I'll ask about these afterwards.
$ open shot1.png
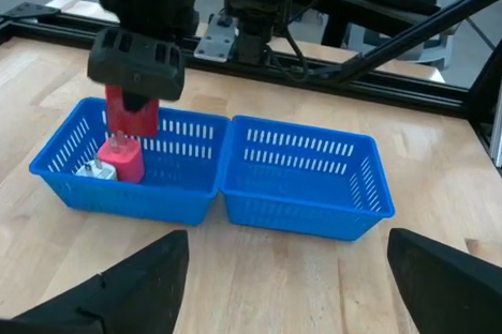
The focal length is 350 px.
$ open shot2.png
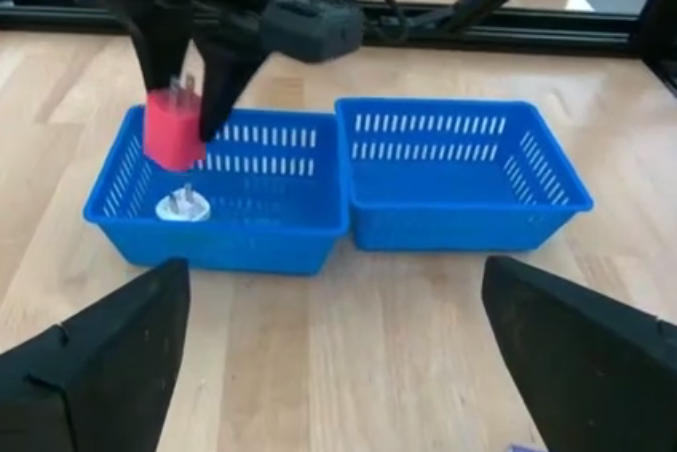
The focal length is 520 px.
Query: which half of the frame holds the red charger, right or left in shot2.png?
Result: Left
